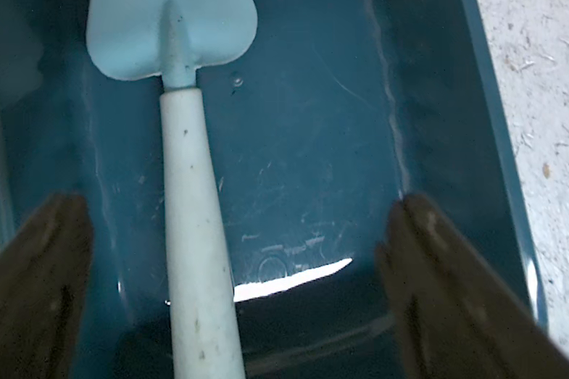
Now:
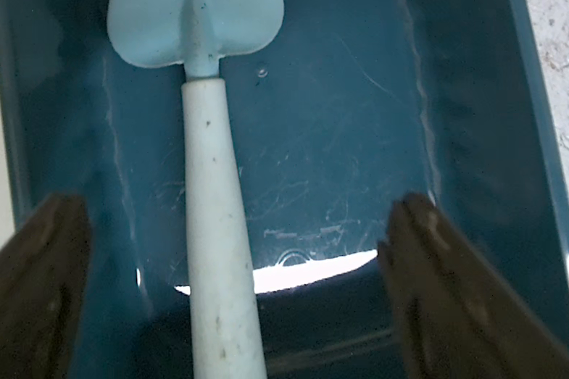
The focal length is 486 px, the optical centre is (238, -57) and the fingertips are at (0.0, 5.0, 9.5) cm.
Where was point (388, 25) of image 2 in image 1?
[357, 32]
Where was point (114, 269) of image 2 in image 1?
[96, 279]
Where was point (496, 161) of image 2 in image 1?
[459, 160]
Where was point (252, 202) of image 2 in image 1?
[230, 208]
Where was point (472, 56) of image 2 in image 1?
[434, 60]
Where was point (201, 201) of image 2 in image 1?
[179, 207]
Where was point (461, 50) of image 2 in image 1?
[424, 54]
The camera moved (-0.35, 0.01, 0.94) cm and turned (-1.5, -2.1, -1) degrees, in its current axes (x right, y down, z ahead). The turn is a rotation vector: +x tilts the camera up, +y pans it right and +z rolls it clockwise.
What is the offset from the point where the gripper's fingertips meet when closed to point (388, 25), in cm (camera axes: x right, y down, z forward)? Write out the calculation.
Same point in image 1: (357, 32)
Lens distortion: small
Corrected for the turn = (357, 32) rotated by (1.5, 2.1, 1) degrees = (374, 22)
Parallax in x = 374 − 388 = -14 px
Pixels from centre = 374 − 238 = 136 px
Depth = (focal length × move right − pixels from centre × move ahead) / parallax = (486 × (-0.35) − 136 × 0.94) / (-14) = (-170.1 − 127.84) / (-14) = -297.94 / (-14) = 21.3 cm
Right of the camera ≈ 6.6 cm
Down from the camera ≈ 3.4 cm
Offset = (right, down, depth) − fingertips = (6.6, 3.4, 21.3) − (0.0, 5.0, 9.5) = (6.6, -1.6, 11.8) cm
Would closing now pinch that exact spot? no
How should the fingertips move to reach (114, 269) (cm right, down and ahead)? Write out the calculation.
Same point in image 1: (96, 279)
Lens distortion: small, but non-square pixels can throw off triangulation
Depth ≈ 19.5 cm
Right of the camera ≈ -5.0 cm
Down from the camera ≈ 12.3 cm
Offset = (right, down, depth) − fingertips = (-5.0, 12.3, 19.5) − (0.0, 5.0, 9.5) = (-5.0, 7.3, 10.0) cm
Would closing now pinch that exact spot? no
